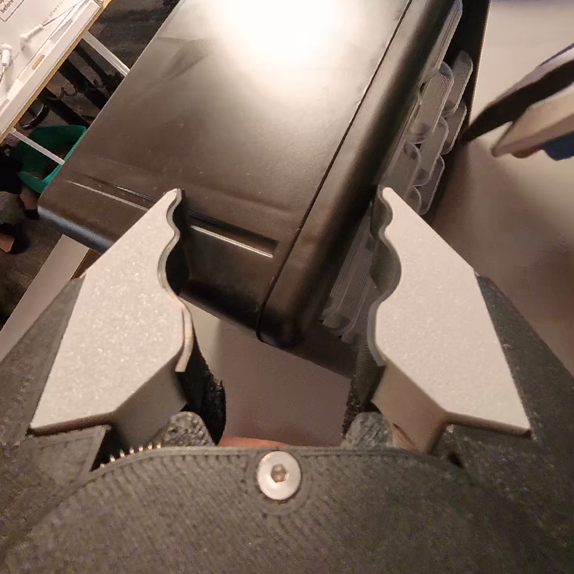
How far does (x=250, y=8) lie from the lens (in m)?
0.171

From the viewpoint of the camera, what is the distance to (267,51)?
0.158 m

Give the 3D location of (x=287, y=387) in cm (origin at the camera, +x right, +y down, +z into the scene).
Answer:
(0.0, 8.4, 33.2)

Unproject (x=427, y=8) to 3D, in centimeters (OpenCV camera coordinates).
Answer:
(5.9, -11.8, 13.8)

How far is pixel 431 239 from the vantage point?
104mm

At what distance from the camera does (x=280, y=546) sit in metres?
0.049

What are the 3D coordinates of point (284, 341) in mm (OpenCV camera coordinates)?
(-1, 18, 129)

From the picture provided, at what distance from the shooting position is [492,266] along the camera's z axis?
306 millimetres

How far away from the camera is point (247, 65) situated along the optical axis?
0.522 ft

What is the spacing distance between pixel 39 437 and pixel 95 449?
1.0cm

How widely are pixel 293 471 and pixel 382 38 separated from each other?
160mm

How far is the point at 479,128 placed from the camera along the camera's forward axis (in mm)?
214

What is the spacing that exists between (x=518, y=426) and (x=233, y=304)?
0.088 m

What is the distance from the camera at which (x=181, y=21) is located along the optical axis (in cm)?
18.6

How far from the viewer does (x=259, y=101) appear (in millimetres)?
150
